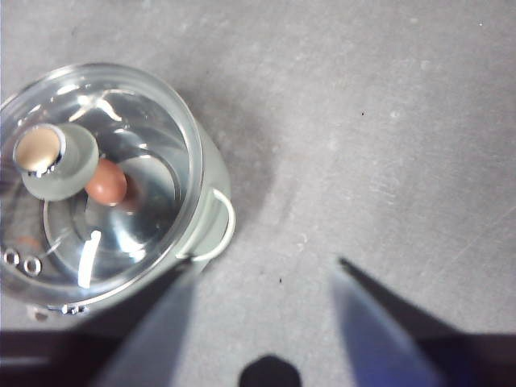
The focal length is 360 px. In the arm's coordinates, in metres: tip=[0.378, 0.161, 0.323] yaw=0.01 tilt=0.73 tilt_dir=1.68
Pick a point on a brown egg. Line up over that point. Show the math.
Brown egg: pixel (106, 184)
Going straight down, the gripper lands at: (284, 306)
Gap right in the image ≈ -0.184 m
Gap up in the image ≈ 0.118 m
Image right, in the arm's axes = (cos(yaw), sin(yaw)) = (cos(0.01), sin(0.01)) = (1.000, 0.010)
Image up, in the arm's axes = (-sin(yaw), cos(yaw)) = (-0.010, 1.000)
Move = gap right × image right + gap up × image up = -0.184 × (1.000, 0.010) + 0.118 × (-0.010, 1.000) = (-0.185, 0.116) m
New position = tip + move = (0.378, 0.161) + (-0.185, 0.116) = (0.193, 0.277) m
Length of the move = √((-0.185)² + 0.116²) = 0.218 m
Already lined up (within 0.02 m)? 0.218 ≥ 0.02, so no
